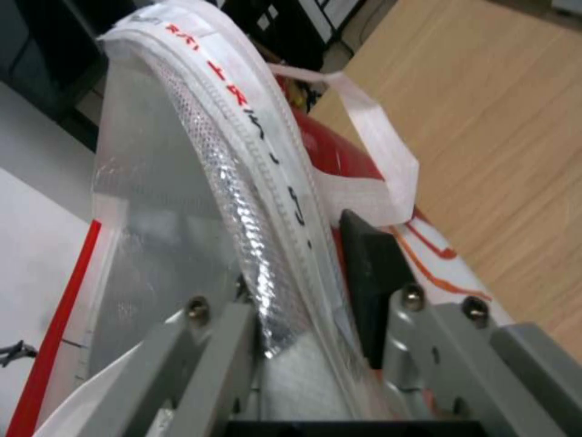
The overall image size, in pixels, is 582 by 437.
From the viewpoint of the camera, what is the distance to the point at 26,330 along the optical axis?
85.1 cm

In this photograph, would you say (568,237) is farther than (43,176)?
No

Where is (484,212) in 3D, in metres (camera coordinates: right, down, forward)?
(0.197, -0.007, 0.295)

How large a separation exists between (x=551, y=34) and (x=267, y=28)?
7.671 feet

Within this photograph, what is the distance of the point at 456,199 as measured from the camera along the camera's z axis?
1.060 feet

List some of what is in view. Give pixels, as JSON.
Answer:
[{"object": "white strap handle", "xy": [375, 158]}]

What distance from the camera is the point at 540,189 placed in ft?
0.869

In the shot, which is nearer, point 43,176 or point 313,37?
point 43,176

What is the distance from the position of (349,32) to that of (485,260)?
2.508 meters

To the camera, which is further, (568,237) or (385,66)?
(385,66)

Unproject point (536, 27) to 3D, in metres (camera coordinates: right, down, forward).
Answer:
(0.285, -0.168, 0.334)

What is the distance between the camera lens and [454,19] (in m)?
0.443

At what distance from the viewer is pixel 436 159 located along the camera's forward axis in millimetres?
366

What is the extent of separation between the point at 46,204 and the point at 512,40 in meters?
0.918

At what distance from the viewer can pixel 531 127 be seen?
29.3 cm

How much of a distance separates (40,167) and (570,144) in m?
0.975

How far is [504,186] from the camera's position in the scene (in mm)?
290

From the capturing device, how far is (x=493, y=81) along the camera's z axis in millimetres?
347
